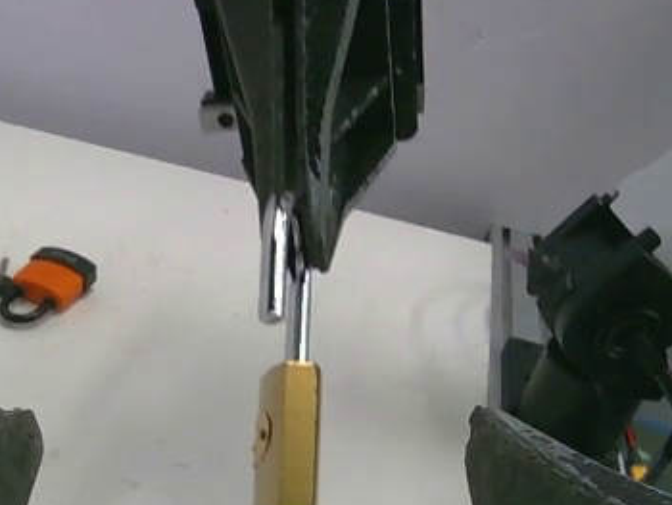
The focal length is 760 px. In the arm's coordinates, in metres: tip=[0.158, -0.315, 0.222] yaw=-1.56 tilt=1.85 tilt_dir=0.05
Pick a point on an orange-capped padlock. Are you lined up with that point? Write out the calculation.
Orange-capped padlock: pixel (58, 275)
Spot straight below the gripper: below the picture
Error right in the picture ≈ -0.113 m
Error up in the picture ≈ 0.333 m
Picture right, in the arm's axes = (cos(yaw), sin(yaw)) = (cos(-1.56), sin(-1.56)) = (0.011, -1.000)
Picture up, in the arm's axes = (-sin(yaw), cos(yaw)) = (1.000, 0.011)
Move = error right × picture right + error up × picture up = -0.113 × (0.011, -1.000) + 0.333 × (1.000, 0.011) = (0.332, 0.117) m
Goal = tip + move = (0.158, -0.315) + (0.332, 0.117) = (0.490, -0.198) m
Length of the move = √(0.332² + 0.117²) = 0.352 m
Lined up (within 0.02 m)? 0.352 ≥ 0.02, so no
